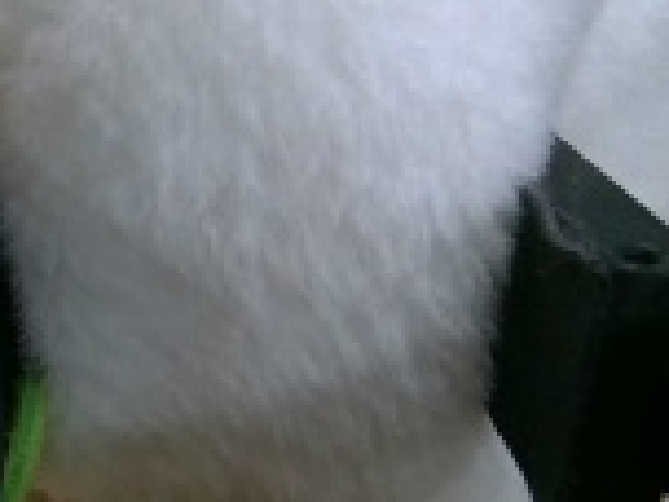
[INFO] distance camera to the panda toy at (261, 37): 0.074 meters.
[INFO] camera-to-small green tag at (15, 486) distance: 0.082 meters.
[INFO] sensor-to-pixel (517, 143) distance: 0.080 meters.
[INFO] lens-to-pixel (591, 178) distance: 0.085 meters.
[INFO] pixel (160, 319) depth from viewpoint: 0.082 meters.
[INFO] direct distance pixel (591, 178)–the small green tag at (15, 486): 0.056 meters.
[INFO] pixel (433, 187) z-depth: 0.077 meters.
